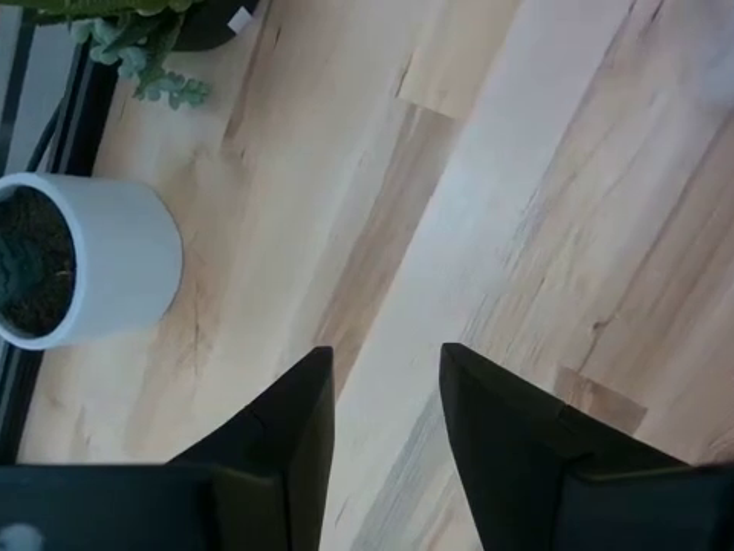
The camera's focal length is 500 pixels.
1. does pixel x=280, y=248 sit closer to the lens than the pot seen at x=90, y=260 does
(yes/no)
No
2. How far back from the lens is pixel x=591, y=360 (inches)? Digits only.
9.2
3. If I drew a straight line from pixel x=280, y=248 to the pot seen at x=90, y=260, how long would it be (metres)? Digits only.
0.100
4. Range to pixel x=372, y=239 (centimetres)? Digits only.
26.6
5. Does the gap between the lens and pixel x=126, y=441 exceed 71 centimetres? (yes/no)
No
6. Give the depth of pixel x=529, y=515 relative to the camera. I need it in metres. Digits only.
0.067
